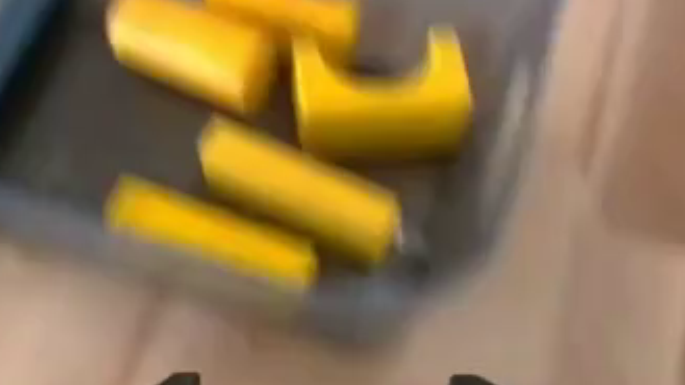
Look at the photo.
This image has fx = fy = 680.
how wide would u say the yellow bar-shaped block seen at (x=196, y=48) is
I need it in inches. 1.2 in
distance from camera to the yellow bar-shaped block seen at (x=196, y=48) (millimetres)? 254 mm
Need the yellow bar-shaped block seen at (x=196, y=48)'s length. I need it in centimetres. 7.0 cm
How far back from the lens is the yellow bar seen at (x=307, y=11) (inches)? 10.0 in
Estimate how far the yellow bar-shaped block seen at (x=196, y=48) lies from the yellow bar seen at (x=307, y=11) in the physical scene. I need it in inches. 1.7 in
